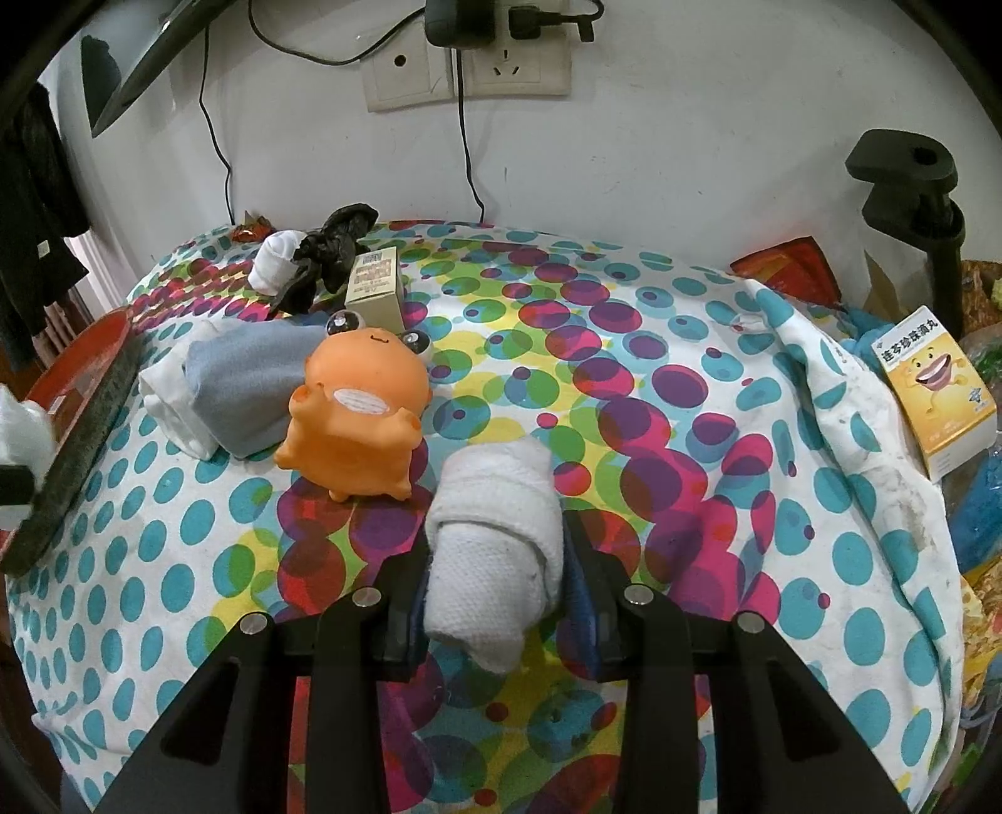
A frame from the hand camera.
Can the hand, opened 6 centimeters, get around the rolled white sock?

Yes

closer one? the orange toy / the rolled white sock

The rolled white sock

